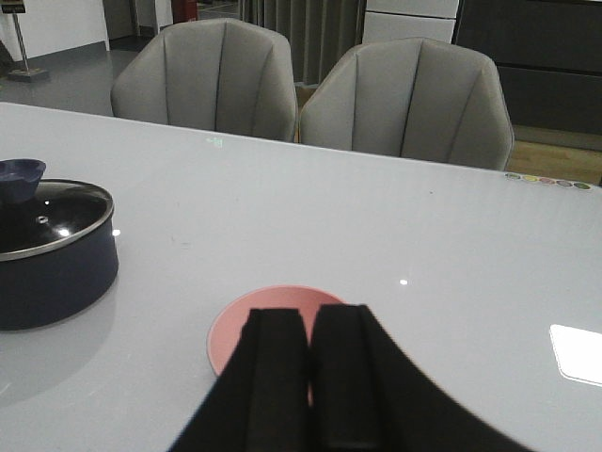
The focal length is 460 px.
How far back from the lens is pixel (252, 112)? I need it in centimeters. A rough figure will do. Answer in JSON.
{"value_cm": 119}
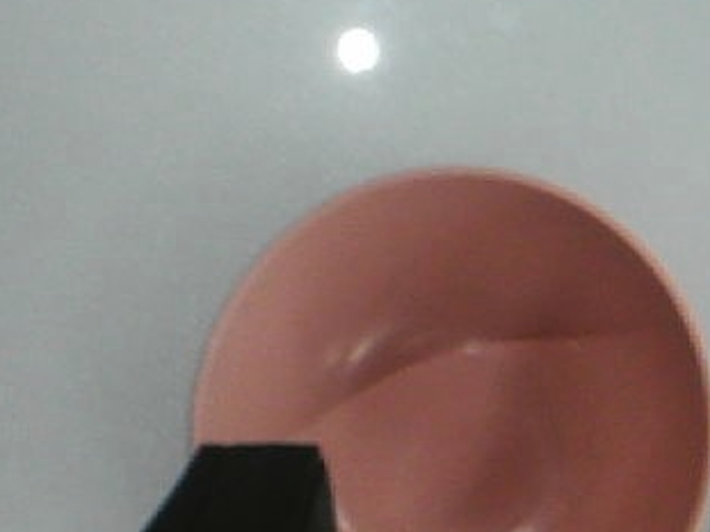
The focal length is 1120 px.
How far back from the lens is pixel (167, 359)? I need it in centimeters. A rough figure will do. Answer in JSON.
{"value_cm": 37}
